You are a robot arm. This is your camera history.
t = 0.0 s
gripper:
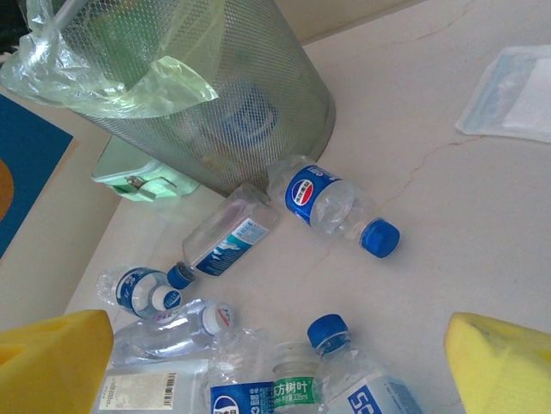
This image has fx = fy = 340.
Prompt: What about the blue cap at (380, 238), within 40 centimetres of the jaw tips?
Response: Yep

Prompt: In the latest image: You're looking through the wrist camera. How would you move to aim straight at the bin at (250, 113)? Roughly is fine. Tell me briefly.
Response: Approximately 3 centimetres to the left and 0 centimetres up.

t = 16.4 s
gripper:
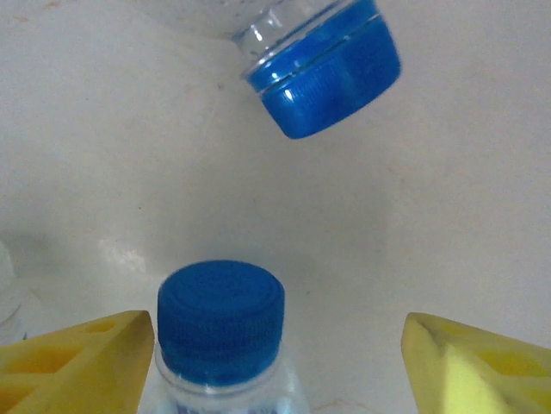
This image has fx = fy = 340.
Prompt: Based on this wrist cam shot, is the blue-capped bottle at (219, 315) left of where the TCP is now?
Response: Yep

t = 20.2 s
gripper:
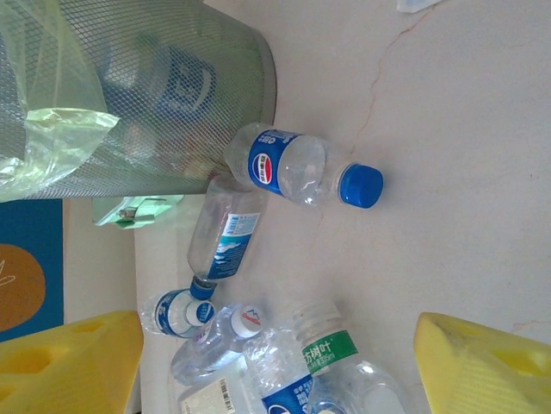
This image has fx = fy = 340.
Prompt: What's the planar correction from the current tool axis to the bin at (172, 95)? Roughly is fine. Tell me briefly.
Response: Shift 9 centimetres to the left and 3 centimetres up.

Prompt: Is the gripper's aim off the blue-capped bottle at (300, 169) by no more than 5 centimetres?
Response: Yep

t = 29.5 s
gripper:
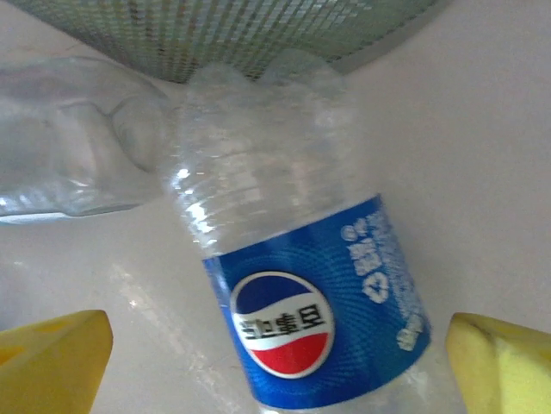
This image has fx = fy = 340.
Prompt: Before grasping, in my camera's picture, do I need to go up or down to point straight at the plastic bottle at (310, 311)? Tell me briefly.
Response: Nudge it up.

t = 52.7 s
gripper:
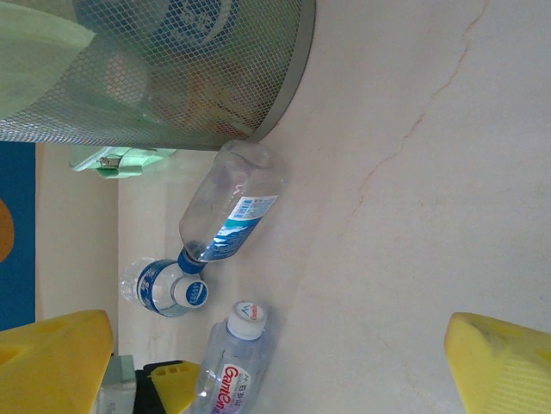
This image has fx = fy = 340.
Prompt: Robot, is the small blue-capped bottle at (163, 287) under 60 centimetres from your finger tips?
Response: Yep

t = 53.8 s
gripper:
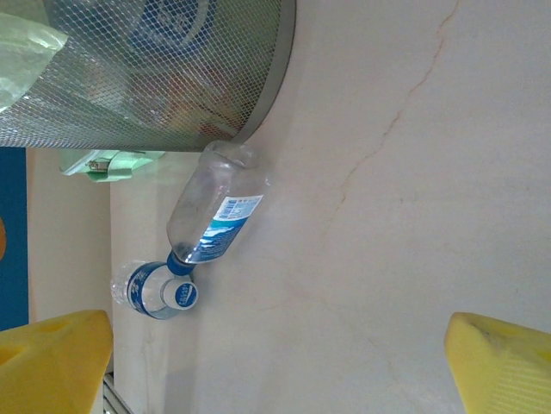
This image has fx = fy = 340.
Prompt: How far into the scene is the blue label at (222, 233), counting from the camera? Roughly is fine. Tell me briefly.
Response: I'd say 30 centimetres.

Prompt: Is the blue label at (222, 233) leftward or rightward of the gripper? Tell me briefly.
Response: Left!

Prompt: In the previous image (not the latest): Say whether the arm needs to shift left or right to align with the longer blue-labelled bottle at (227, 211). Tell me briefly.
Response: Left, no doubt.

